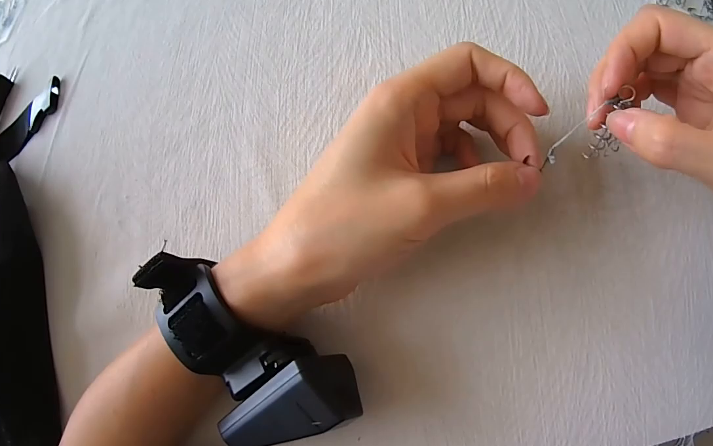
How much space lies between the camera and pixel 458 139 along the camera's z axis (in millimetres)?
179

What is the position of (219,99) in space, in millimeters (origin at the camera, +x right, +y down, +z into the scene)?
(-87, -75, 230)

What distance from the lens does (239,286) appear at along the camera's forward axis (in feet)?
0.473

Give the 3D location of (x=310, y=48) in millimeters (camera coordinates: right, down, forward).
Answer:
(-31, -101, 221)

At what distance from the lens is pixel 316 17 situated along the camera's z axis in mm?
225

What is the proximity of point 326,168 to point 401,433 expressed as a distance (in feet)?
0.421

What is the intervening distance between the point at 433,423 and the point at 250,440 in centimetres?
8.6

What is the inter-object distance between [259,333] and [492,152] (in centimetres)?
13.0

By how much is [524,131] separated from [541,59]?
7.1 cm

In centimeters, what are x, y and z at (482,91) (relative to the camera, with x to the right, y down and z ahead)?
(5.1, -5.6, 15.7)

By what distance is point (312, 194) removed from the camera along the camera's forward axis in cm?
13.9

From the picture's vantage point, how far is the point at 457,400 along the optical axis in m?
0.172

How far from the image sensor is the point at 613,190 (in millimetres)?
169

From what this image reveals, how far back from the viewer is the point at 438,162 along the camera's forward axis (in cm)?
18.6

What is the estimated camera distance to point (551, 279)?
0.170 meters

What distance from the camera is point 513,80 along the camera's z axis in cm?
14.1

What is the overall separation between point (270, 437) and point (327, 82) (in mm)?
178
